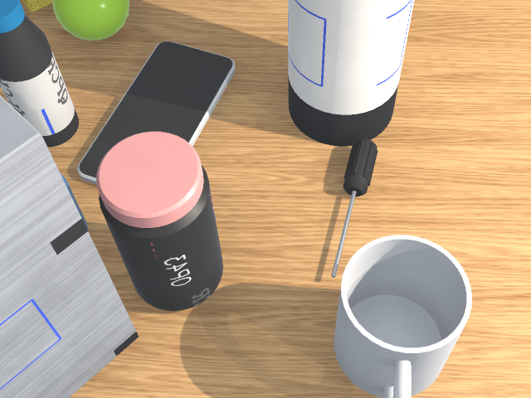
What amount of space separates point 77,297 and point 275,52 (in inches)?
12.54

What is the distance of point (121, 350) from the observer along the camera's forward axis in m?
0.48

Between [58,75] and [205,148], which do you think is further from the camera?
[205,148]

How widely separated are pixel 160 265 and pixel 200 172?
68mm

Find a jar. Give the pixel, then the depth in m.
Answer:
[162, 219], 0.399 m

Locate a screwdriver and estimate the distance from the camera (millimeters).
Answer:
(357,181), 533 millimeters

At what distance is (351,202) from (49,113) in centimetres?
24.3

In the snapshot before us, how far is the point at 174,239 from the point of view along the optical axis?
0.42 metres

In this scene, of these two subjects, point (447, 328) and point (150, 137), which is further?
point (447, 328)

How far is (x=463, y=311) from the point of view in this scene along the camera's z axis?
415mm

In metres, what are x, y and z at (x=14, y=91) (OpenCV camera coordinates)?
(-0.186, -0.079, 0.526)

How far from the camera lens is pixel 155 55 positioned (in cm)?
62.4

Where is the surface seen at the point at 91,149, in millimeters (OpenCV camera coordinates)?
(-139, -40, 571)

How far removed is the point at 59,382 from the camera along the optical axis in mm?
447

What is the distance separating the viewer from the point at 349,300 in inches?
18.73

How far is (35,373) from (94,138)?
221 millimetres

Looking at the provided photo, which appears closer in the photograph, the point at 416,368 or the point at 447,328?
the point at 416,368

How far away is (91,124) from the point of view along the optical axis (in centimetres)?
59.5

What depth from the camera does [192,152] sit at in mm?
416
